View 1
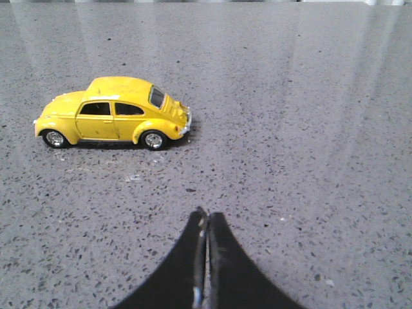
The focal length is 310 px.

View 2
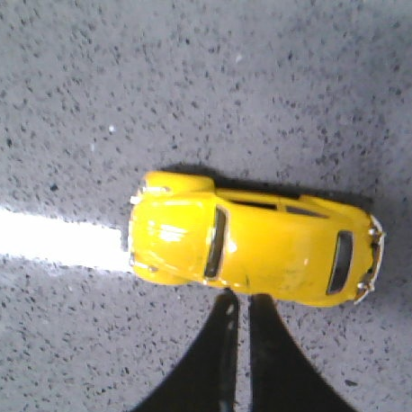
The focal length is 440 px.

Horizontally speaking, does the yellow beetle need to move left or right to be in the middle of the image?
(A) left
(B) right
A
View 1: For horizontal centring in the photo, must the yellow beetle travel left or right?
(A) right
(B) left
A
